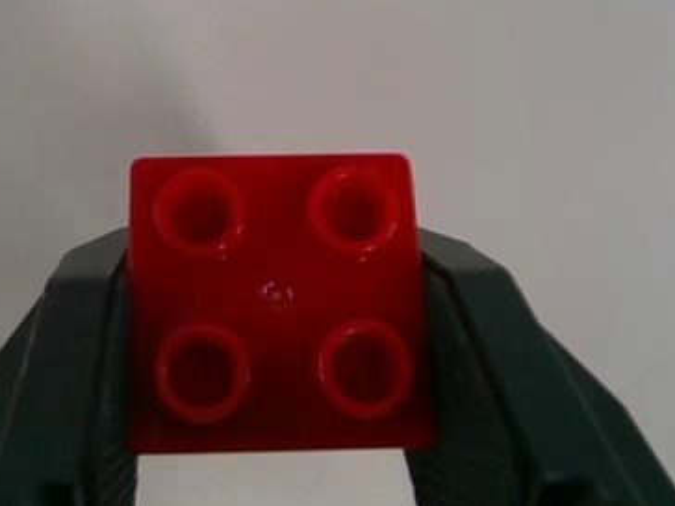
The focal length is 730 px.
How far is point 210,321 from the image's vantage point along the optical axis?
0.076m

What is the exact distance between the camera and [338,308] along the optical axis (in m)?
0.078

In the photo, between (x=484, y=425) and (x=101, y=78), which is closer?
(x=484, y=425)

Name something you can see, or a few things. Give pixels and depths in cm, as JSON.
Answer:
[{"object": "red cube", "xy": [275, 301], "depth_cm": 7.7}]

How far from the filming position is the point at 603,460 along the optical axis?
0.066 m

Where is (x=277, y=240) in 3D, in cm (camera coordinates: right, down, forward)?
(-0.7, -0.2, 7.8)

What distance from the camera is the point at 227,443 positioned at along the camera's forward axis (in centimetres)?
7.5

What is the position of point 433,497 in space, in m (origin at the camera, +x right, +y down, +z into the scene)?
(0.010, 0.025, 0.081)

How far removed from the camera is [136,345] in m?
0.075

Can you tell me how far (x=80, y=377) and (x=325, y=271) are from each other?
0.028 metres

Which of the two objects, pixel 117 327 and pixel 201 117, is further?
pixel 201 117

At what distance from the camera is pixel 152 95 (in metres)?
0.157

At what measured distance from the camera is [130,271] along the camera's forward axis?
7.6 cm

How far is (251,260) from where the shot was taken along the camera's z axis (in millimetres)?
78

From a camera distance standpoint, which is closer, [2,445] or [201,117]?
[2,445]

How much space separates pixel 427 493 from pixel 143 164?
0.047 metres

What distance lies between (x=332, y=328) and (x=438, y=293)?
0.011m

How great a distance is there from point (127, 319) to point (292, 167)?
0.024 meters
